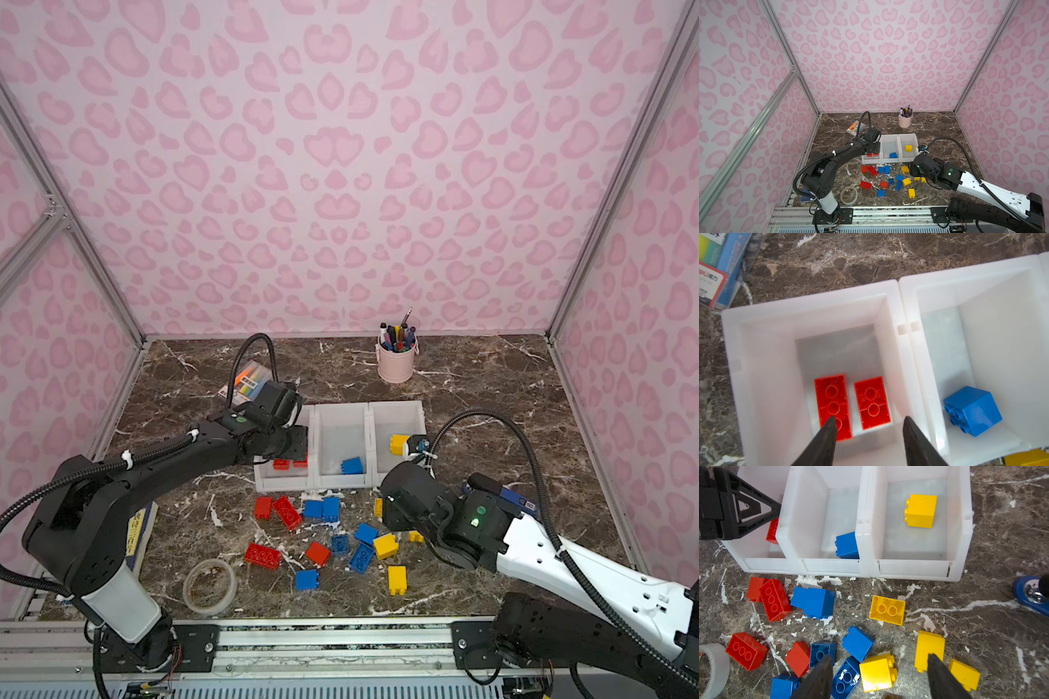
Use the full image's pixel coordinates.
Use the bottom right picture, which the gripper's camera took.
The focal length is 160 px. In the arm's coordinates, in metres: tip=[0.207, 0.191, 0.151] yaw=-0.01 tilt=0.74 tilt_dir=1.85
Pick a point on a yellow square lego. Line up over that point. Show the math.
Yellow square lego: at (878, 673)
Spot straight below the gripper: (901, 634)
Offset right in the image ≈ -0.029 m
Offset up in the image ≈ -0.041 m
Image right, in the arm's axes = (cos(yaw), sin(yaw)) = (cos(-0.01), sin(-0.01)) = (1.000, -0.010)
Image up, in the arm's axes = (-sin(yaw), cos(yaw)) = (0.010, 1.000)
Move = offset right × image right + offset up × image up = -0.029 × (1.000, -0.010) + (-0.041) × (0.010, 1.000) = (-0.029, -0.041) m
Goal = tip + move = (0.207, 0.191) + (-0.029, -0.041) = (0.178, 0.150) m
Length of the move = √((-0.029)² + (-0.041)²) = 0.050 m
Lined up to begin with (within 0.02 m)? 0.050 ≥ 0.02, so no
